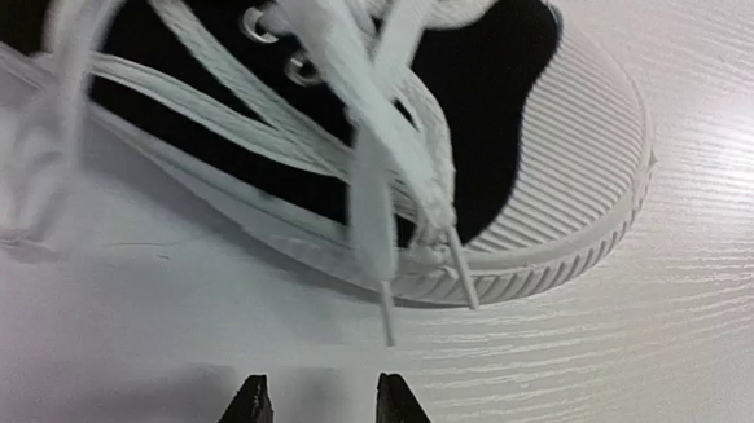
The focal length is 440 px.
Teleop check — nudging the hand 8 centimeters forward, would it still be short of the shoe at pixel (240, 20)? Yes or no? No
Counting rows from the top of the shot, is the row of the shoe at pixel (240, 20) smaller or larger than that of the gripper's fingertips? The row number is smaller for the shoe at pixel (240, 20).
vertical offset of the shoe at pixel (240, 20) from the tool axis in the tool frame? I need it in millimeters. You'd move 78 millimeters up.
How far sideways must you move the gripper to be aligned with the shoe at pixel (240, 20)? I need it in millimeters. Close to 19 millimeters left.
